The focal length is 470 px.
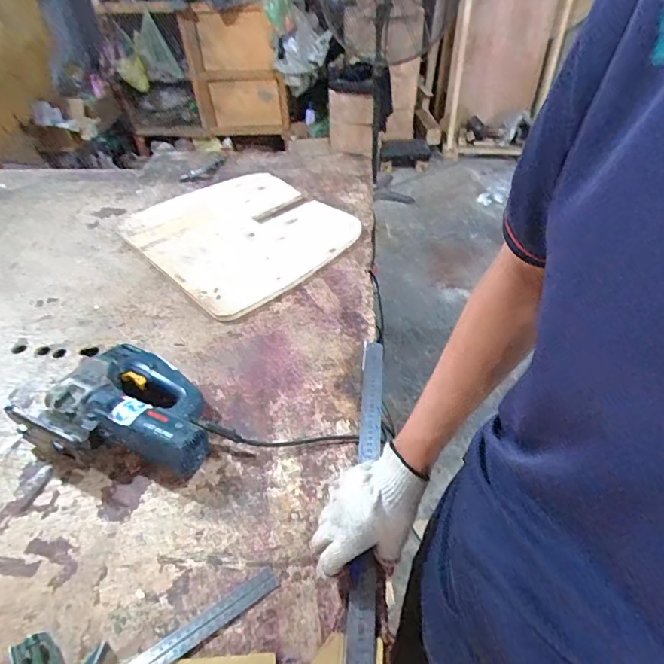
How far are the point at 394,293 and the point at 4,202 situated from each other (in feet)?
4.356

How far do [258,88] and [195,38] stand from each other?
415mm

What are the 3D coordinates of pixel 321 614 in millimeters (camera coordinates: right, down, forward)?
(-12, 305, 505)

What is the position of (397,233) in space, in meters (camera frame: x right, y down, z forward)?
(0.305, -0.463, 2.194)

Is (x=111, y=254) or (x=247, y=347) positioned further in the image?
(x=111, y=254)

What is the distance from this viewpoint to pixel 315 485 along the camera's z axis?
0.612 meters

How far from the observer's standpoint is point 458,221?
2.203m

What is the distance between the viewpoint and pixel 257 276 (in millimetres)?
907

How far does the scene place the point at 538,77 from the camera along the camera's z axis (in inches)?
94.24

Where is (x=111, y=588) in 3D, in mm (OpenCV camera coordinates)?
(-248, 288, 527)

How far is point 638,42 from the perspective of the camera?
0.210 m

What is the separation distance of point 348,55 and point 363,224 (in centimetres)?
149.3

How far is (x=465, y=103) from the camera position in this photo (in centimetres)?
243.3

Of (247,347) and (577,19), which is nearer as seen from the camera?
(247,347)

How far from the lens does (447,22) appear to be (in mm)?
2383

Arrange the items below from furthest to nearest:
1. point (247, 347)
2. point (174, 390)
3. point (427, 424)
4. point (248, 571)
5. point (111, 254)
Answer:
point (111, 254)
point (247, 347)
point (174, 390)
point (248, 571)
point (427, 424)

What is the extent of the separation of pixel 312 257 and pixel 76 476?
56.0 centimetres

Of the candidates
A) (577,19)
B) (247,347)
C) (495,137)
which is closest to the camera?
(247,347)

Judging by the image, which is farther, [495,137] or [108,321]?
[495,137]

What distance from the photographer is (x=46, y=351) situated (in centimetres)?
79.9

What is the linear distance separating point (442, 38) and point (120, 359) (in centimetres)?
245.4

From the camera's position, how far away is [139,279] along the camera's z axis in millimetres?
931

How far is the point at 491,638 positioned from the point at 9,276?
1.052m
